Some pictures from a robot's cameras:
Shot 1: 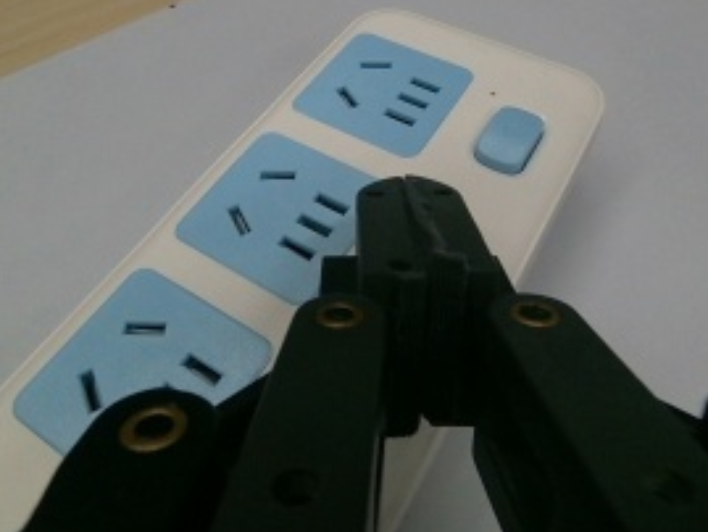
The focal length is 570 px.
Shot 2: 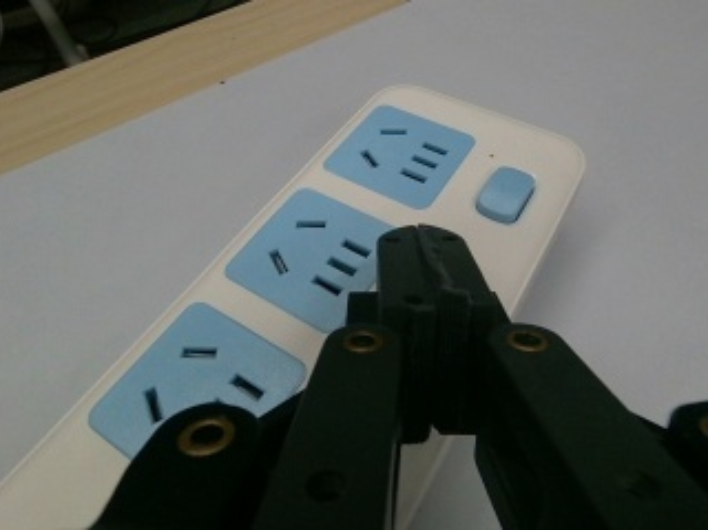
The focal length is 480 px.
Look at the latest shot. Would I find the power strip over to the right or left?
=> Right
